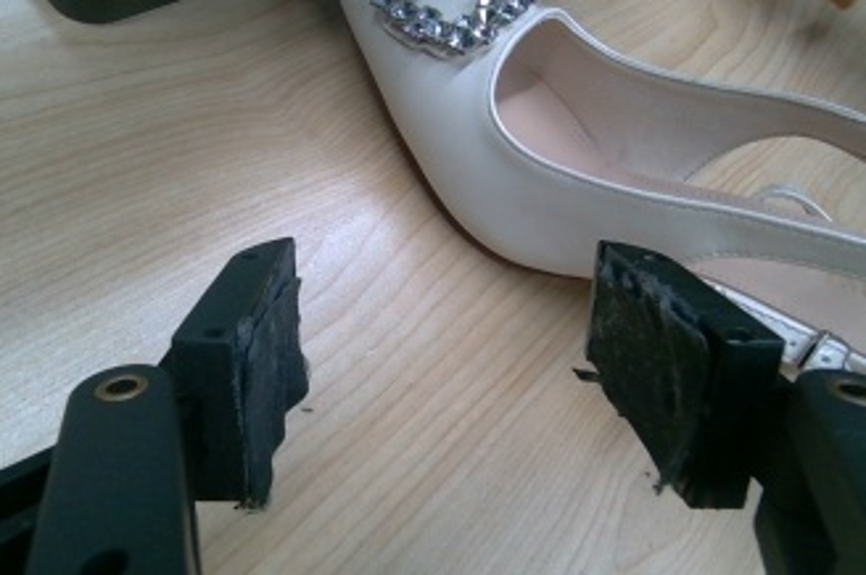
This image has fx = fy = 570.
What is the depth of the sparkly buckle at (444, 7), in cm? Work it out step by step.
Physical span ~ 4.8 cm
Opposite edges: (376, 7), (529, 7)
Span in the image = 529 - 376 = 153 px
Distance = focal length * physical span / span in the image = 570 * 4.8 / 153 = 17.9 cm
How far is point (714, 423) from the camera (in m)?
0.074
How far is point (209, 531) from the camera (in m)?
0.132
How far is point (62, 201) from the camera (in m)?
0.151
